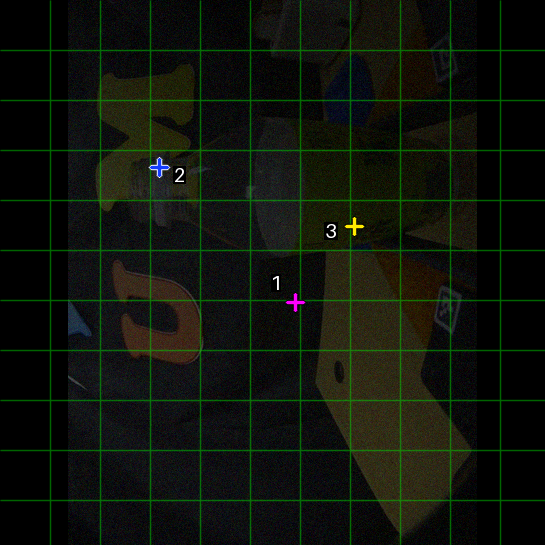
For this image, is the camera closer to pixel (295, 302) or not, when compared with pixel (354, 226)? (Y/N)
N

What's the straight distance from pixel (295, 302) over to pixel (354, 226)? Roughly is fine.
about 54 centimeters

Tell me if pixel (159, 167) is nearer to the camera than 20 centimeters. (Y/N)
Y

